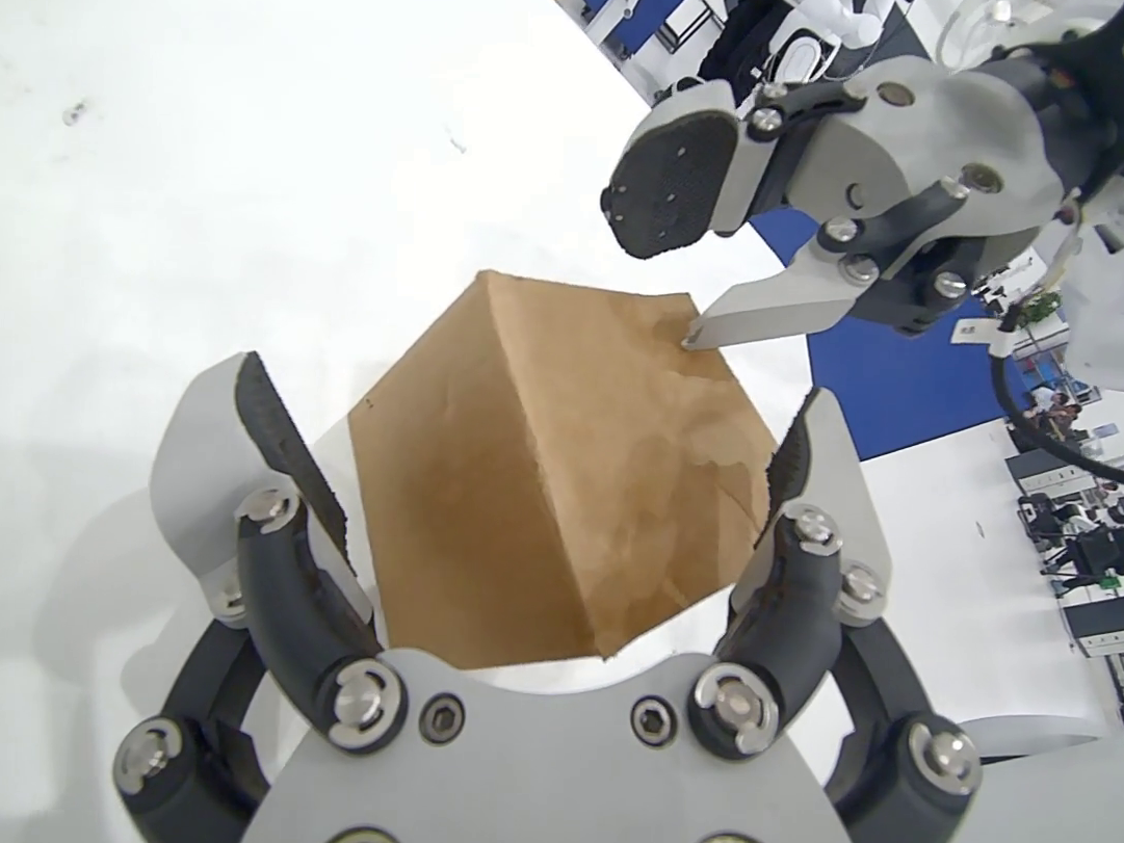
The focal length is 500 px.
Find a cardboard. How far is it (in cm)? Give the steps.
Location: (566, 476)
Edges: (547, 283), (583, 654)
Size in pixels = sqrt((583 - 547)^2 + (654 - 283)^2) = 373 px
Physical size: about 7.8 cm
Depth = focal length * physical size / size in pixels = 500 * 7.8 / 373 = 10.5 cm
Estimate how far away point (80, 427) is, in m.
0.114
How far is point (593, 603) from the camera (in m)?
0.088
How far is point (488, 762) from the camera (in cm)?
5.4
